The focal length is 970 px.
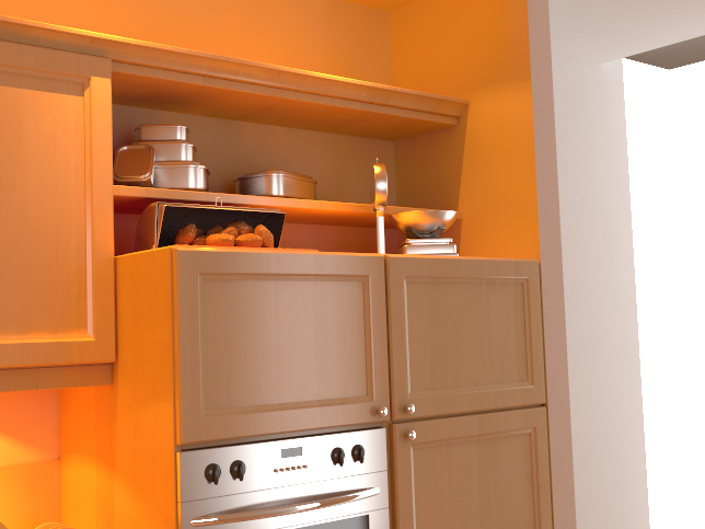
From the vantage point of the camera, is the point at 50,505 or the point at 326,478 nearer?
the point at 326,478

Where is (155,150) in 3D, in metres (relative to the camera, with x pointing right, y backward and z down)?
(-0.51, -2.51, -0.30)

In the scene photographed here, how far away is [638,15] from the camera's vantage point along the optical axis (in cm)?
348

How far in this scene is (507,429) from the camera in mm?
2663

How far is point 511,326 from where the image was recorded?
272 centimetres

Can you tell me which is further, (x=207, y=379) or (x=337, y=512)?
(x=337, y=512)

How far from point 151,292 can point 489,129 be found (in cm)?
130

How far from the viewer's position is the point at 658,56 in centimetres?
439

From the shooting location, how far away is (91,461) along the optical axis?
2324 millimetres

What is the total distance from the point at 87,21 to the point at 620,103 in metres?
2.45

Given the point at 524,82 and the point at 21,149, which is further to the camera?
the point at 524,82

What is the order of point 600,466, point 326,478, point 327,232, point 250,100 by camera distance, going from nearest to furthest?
point 326,478
point 250,100
point 327,232
point 600,466

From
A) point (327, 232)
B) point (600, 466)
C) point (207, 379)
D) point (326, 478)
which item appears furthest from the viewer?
point (600, 466)

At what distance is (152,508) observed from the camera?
209cm

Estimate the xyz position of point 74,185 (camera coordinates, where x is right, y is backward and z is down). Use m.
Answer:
(-0.63, -2.20, -0.18)

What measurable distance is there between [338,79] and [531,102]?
0.58 metres

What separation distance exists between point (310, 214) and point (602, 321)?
5.58 feet

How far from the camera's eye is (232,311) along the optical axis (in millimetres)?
2131

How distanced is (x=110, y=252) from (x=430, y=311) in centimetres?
83

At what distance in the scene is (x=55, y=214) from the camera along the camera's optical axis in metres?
2.17

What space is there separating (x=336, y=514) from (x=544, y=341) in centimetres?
87

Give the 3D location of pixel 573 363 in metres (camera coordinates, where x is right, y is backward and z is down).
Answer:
(0.87, -3.84, 0.39)

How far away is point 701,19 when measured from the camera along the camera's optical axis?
140 inches
